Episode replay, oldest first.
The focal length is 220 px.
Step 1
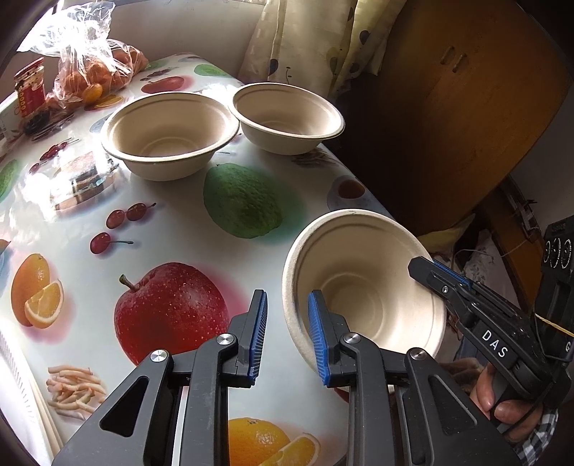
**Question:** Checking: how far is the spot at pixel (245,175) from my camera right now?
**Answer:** Estimated at 8.4 in.

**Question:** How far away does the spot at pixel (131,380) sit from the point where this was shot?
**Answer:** Estimated at 2.0 in.

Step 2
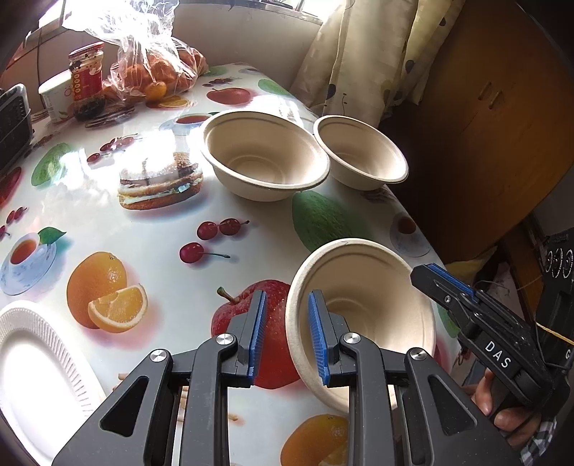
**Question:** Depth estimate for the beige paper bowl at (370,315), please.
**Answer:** Close to 6.9 in.

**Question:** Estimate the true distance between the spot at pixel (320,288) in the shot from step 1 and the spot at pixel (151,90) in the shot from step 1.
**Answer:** 16.1 in

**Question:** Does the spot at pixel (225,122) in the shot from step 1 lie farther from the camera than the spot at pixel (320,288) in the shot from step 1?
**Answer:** Yep.

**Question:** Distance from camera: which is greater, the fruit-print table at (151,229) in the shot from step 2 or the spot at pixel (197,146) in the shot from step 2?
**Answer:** The more distant is the spot at pixel (197,146) in the shot from step 2.

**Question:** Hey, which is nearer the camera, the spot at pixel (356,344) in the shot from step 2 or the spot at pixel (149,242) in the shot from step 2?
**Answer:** The spot at pixel (356,344) in the shot from step 2, by the look of it.

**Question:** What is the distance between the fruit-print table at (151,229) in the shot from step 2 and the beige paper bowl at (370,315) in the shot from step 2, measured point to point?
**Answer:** Best guess: 8.1 in.

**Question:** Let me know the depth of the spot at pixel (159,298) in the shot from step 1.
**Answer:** 5.2 in, roughly.

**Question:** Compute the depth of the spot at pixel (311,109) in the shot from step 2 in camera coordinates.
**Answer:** I'd say 25.1 in.

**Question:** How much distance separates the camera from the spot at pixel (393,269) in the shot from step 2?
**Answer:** Approximately 6.6 in.

